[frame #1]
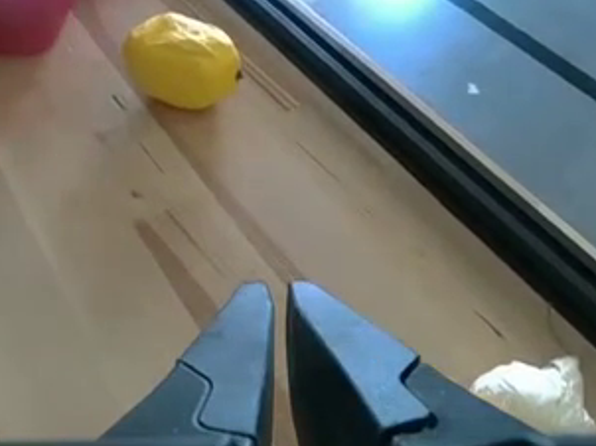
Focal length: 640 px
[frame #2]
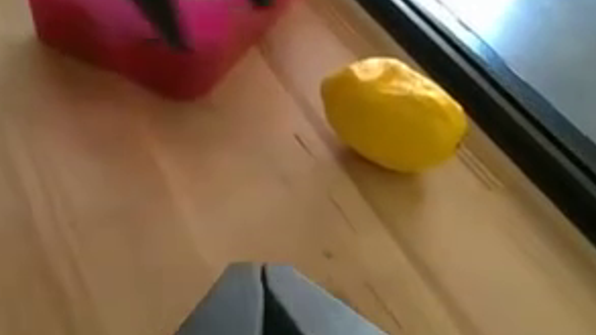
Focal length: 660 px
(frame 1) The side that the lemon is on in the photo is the left.
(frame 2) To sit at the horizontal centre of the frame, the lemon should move left.
